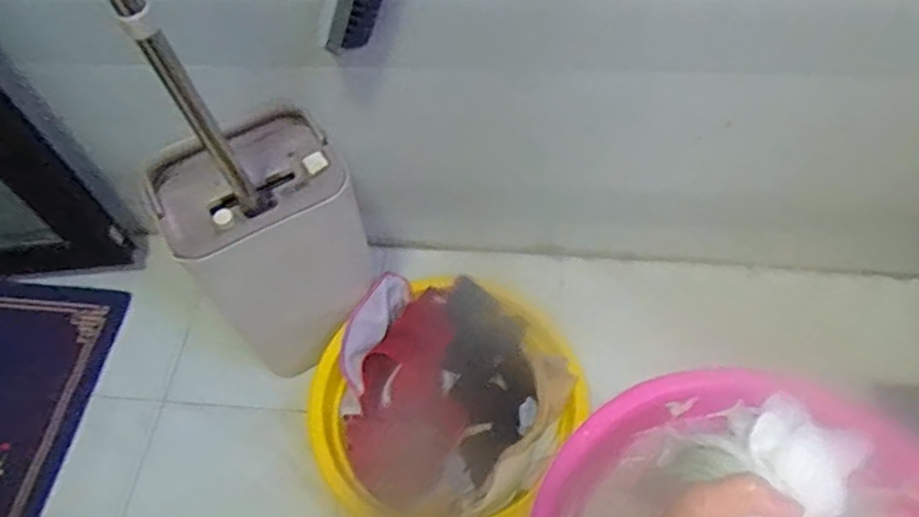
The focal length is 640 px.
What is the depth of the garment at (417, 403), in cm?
87.8
